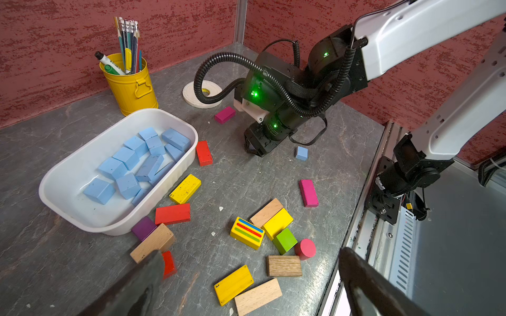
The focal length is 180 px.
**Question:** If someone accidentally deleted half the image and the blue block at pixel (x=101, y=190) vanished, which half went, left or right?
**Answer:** left

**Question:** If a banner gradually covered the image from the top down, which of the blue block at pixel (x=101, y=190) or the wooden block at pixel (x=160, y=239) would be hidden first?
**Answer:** the blue block

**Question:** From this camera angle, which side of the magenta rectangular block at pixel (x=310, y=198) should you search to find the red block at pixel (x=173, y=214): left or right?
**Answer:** left

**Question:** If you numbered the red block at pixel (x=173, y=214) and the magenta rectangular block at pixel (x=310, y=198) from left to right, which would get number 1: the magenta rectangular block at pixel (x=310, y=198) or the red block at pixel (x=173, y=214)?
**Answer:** the red block

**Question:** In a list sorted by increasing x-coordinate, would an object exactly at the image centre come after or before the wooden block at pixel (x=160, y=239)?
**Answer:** after

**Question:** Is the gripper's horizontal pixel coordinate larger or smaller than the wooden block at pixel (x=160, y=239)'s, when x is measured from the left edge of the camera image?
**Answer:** larger

